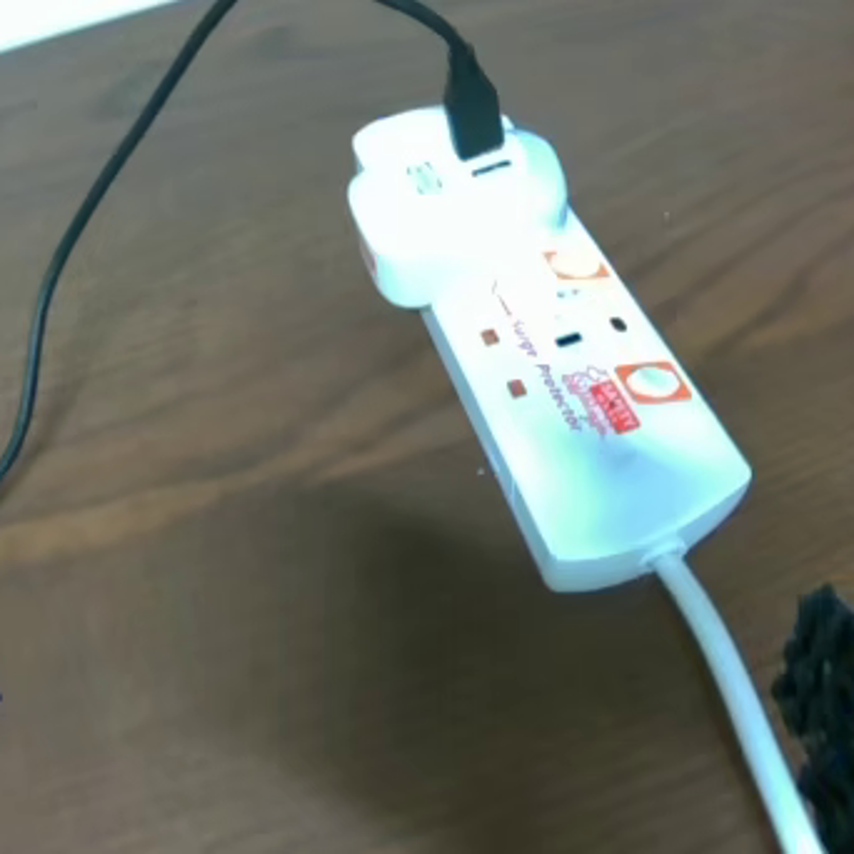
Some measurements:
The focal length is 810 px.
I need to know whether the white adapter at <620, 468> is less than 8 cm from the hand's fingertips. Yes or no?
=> No.
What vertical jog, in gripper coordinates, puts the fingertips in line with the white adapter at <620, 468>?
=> Down by 4.3 cm.
